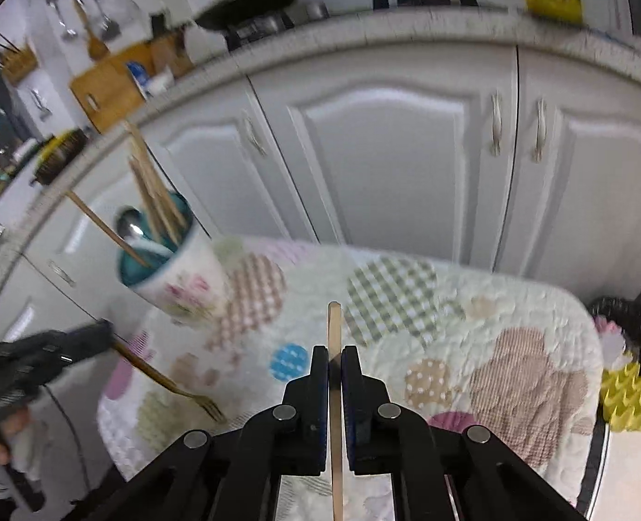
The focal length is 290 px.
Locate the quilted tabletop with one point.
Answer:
(488, 323)

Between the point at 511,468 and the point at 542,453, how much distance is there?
0.20 m

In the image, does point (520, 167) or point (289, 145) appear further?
point (289, 145)

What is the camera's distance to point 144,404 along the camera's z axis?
289 millimetres

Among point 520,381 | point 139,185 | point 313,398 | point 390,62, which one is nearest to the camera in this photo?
point 313,398

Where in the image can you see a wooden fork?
(157,376)

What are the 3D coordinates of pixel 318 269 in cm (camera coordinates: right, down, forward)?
(-0.3, 1.1, 35.2)

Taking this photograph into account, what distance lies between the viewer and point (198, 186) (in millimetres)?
772

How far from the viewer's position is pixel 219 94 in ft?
1.60

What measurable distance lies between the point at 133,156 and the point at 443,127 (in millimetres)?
448

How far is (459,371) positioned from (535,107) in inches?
15.07

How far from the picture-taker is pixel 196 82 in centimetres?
45.2

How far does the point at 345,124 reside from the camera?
46.4cm

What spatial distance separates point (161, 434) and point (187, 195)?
75.0 cm

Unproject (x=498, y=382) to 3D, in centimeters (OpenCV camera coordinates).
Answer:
(15.7, 10.5, 20.0)

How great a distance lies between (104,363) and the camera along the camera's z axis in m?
0.64

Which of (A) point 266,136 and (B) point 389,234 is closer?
(A) point 266,136

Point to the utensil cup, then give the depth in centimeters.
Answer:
(172, 273), 27.3 centimeters

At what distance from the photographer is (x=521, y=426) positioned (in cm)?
16.6

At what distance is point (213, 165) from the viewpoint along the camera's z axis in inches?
26.69
